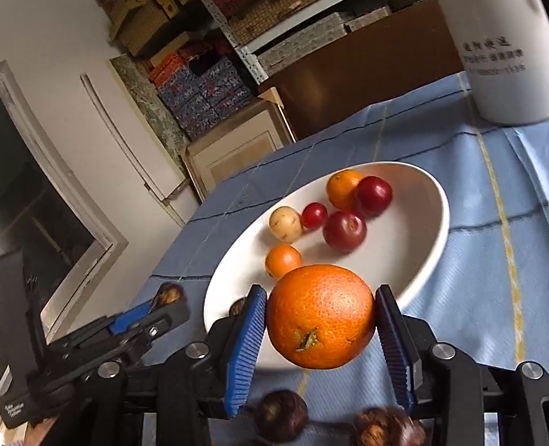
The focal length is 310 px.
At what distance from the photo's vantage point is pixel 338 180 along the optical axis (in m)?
0.33

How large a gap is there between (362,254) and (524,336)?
0.535ft

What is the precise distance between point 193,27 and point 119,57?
1.459ft

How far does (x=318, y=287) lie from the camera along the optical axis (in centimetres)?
11.3

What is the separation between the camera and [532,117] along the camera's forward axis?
0.25 meters

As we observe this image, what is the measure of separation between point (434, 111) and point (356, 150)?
5.78 inches

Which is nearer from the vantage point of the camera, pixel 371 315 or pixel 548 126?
pixel 371 315

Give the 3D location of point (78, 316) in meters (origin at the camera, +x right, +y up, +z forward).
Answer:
(-0.847, -0.390, 1.069)

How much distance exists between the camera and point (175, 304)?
227mm

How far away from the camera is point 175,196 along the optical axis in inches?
62.66

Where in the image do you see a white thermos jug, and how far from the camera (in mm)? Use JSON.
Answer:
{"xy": [505, 25], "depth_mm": 205}

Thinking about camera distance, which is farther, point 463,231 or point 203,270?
point 203,270

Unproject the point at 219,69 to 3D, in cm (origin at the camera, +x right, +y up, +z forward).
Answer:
(-28.7, 73.3, 134.3)

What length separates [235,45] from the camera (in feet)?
3.83

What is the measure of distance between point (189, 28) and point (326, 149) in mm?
1391

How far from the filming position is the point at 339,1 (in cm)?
90.3

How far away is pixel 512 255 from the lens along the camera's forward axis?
0.17m
